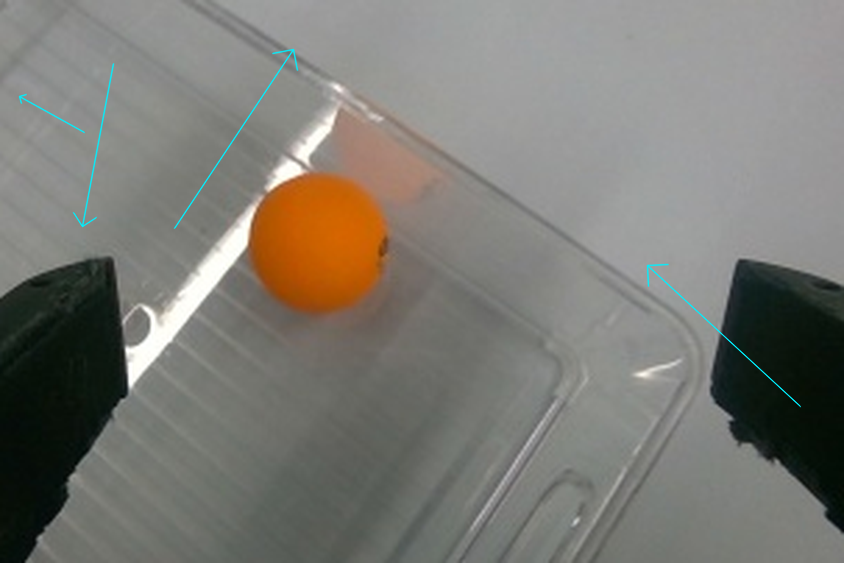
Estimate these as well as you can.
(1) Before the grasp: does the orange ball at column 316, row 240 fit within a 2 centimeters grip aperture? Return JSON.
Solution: {"answer": false}
